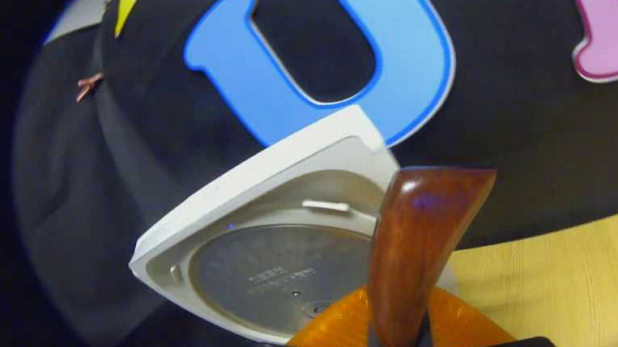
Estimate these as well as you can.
Query: i need the depth for the spot at pixel (546, 43)
Answer in centimeters.
Result: It's roughly 13.3 cm from the lens.
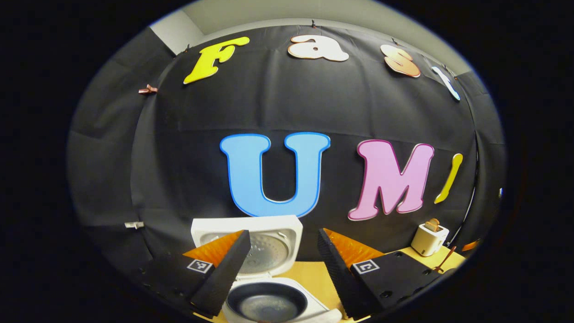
Query: i need the depth for the spot at pixel (199, 80)
Answer in centimeters.
Result: It's roughly 43.9 cm from the lens.
